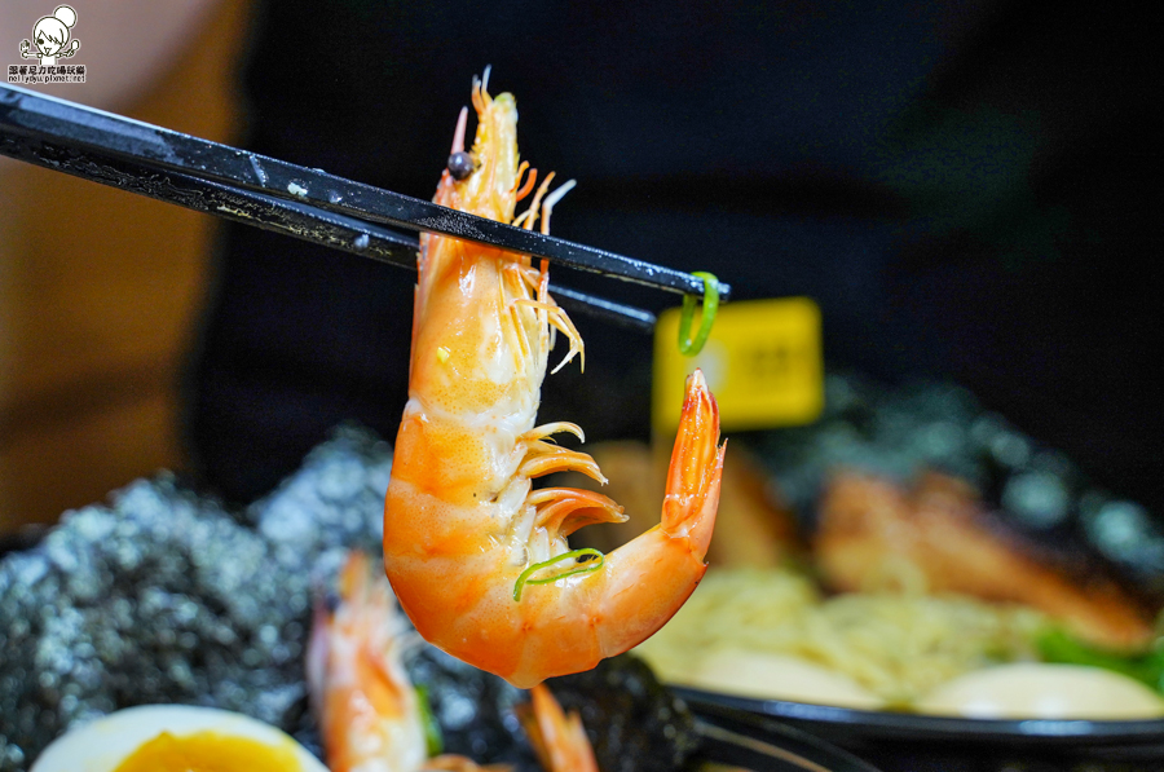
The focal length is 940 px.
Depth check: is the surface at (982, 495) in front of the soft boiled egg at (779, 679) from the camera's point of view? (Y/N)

N

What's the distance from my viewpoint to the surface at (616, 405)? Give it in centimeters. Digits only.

31.0

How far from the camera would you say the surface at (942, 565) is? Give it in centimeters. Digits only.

30.5

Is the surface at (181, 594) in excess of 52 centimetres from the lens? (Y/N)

N

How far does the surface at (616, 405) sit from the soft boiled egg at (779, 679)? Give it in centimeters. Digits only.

11.2

